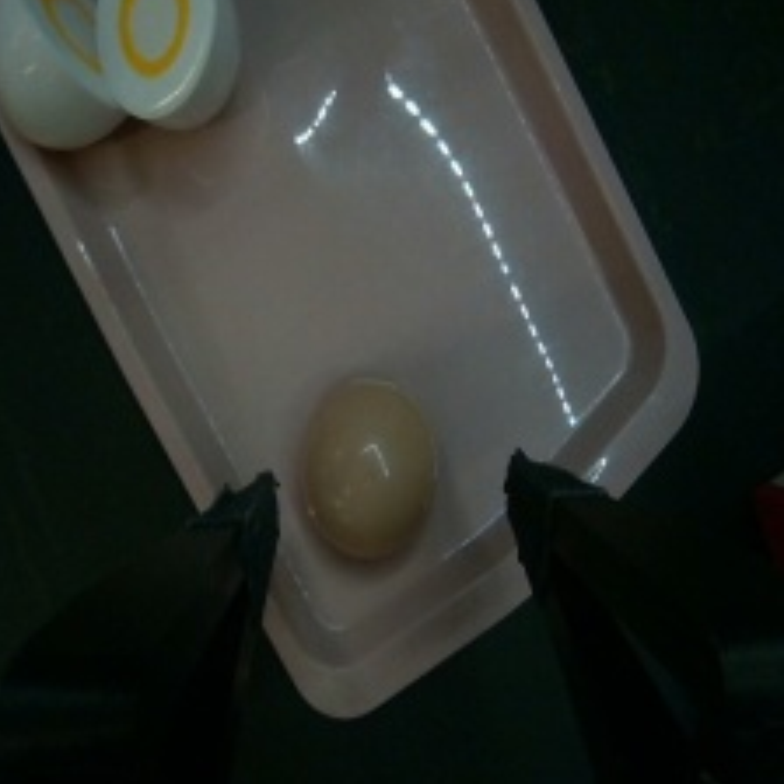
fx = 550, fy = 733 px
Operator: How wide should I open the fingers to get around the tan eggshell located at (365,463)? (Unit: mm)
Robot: about 39 millimetres
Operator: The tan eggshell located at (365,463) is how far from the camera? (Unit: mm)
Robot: about 161 millimetres
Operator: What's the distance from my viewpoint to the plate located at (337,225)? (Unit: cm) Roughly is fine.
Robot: about 18 centimetres
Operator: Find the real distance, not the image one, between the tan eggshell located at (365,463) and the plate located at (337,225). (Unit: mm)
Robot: about 63 millimetres
